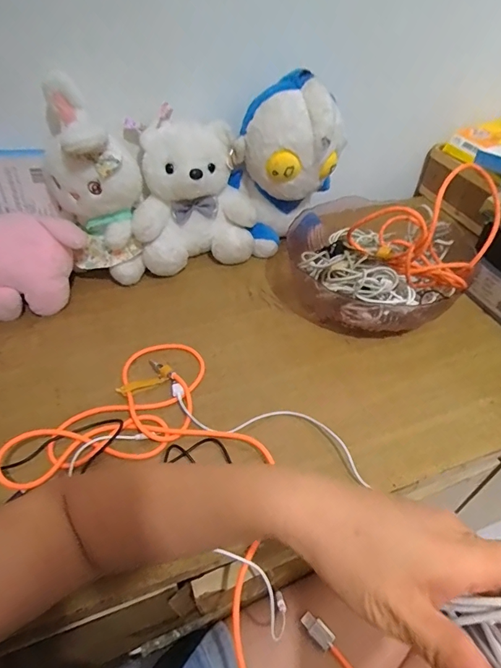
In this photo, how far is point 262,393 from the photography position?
1.578ft

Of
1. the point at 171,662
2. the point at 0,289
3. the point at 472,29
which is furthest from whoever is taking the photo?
the point at 472,29

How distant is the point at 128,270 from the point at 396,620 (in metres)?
0.525

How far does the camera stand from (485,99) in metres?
0.850

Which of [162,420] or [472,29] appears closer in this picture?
[162,420]

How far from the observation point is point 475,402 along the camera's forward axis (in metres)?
0.475

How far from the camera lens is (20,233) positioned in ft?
1.716

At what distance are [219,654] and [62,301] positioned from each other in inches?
18.25

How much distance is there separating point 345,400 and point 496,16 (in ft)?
2.719

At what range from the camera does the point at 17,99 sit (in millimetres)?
503

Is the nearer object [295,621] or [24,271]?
[295,621]

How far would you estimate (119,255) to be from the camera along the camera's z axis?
589 mm

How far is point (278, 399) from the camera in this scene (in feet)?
1.555

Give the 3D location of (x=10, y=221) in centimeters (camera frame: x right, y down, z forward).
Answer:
(-31.1, -14.6, 52.2)

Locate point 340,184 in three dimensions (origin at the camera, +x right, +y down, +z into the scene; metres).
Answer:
(0.201, -0.335, 0.899)

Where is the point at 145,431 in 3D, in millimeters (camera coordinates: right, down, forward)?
(-115, 107, 440)

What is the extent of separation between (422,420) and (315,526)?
0.946 feet

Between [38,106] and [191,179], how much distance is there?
0.744 feet

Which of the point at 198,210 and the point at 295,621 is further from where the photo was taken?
the point at 198,210

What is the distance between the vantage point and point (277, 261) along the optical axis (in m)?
0.664

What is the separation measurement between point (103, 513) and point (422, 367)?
40.1cm

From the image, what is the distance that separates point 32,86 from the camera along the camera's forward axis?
0.468 m

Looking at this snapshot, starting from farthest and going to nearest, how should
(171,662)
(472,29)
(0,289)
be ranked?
(472,29) > (0,289) > (171,662)
